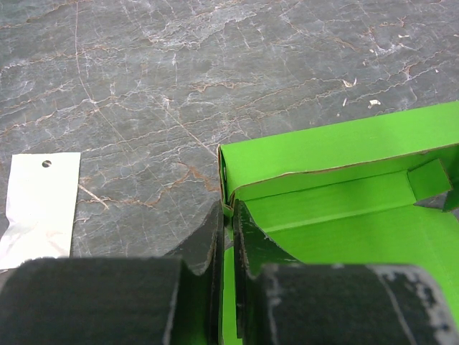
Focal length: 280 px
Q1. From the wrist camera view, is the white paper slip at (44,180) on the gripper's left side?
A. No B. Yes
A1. B

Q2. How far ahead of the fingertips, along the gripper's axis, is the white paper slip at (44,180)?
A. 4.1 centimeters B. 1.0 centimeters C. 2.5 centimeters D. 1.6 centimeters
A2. A

